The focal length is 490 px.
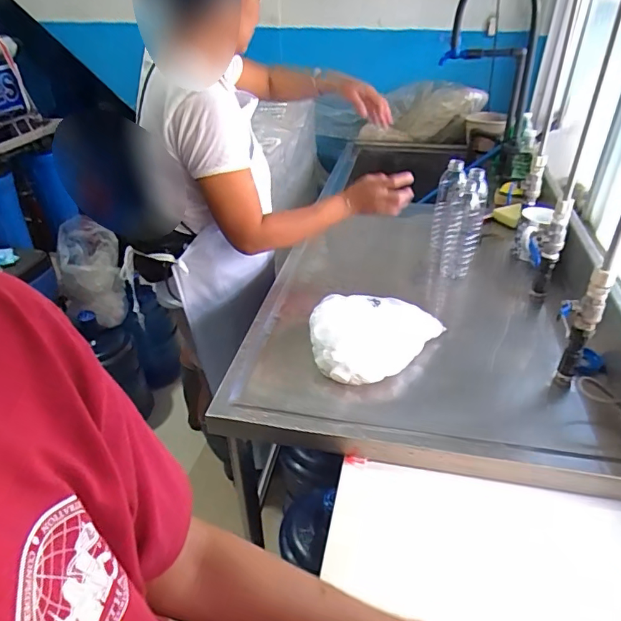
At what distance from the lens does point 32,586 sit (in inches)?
8.11

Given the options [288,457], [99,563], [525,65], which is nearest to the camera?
[99,563]

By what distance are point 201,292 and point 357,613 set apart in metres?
0.813

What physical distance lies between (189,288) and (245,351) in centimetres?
31.9

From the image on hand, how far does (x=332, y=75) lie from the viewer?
3.845ft

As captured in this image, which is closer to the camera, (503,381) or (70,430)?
(70,430)

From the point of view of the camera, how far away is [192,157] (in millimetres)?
900

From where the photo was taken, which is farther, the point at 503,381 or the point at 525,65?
the point at 525,65

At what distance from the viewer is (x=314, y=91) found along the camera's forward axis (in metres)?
1.213

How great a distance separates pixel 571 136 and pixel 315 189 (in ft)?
3.197

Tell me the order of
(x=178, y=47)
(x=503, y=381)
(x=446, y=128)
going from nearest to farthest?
(x=503, y=381) → (x=178, y=47) → (x=446, y=128)

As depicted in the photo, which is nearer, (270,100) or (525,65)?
(270,100)

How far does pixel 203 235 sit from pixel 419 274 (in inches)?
20.58

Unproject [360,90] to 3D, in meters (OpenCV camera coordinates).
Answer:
(0.118, -0.517, 1.144)

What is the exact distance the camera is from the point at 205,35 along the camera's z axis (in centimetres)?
93.6

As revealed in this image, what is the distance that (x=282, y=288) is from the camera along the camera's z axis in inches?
39.38

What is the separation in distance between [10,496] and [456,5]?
4.947 feet

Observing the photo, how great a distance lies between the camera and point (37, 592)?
206 mm

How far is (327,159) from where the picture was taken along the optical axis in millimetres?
2109

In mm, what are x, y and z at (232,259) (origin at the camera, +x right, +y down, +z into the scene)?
(-176, -116, 1101)

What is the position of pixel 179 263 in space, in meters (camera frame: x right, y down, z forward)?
(-0.285, -0.103, 1.060)

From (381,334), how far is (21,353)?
0.620m

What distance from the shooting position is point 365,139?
6.216ft
